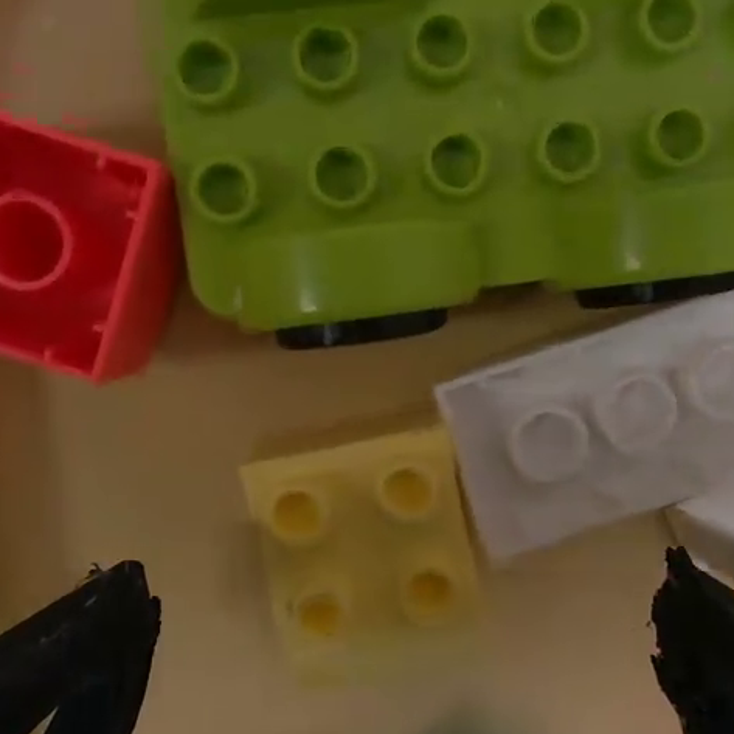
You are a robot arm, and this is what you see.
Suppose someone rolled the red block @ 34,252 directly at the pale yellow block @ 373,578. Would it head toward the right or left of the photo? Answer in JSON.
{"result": "right"}
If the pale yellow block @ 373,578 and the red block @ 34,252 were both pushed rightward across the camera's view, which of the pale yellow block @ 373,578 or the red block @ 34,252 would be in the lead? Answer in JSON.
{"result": "the pale yellow block"}
